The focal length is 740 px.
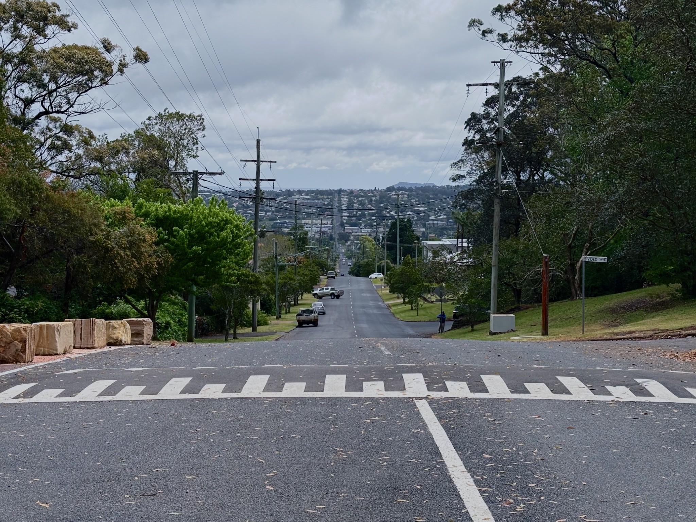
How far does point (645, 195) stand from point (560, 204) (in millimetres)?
13976

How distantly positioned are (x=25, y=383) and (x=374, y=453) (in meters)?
7.10

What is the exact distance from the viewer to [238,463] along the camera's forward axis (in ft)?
24.0

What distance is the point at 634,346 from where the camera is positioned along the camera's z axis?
19.1 m

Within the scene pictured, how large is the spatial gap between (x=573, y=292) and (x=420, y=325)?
15618 mm

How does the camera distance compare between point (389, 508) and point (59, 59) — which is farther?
point (59, 59)

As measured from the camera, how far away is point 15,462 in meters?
7.41

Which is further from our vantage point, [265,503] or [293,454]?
[293,454]

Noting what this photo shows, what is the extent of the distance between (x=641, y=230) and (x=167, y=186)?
121ft

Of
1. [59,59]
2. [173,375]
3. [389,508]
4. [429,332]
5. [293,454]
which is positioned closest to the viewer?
[389,508]

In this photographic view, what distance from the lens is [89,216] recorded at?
86.3ft

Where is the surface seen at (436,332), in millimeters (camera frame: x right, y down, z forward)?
(6006, 4853, 50281)

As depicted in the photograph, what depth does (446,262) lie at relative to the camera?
5538 cm

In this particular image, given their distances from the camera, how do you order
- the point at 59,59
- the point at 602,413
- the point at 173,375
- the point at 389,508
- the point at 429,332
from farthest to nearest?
the point at 429,332, the point at 59,59, the point at 173,375, the point at 602,413, the point at 389,508

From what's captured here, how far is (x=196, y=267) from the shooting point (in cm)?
3266

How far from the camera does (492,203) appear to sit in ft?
184

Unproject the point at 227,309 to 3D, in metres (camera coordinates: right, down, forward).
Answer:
(-6.73, 2.72, 41.28)

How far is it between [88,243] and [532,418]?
70.5 feet

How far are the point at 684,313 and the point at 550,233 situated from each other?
14.3 m

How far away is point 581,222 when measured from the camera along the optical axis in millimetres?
35688

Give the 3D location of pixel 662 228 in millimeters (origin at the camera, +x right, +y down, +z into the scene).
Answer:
(12790, -1306, 30141)

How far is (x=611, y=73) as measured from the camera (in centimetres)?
3709

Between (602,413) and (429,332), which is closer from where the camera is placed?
(602,413)
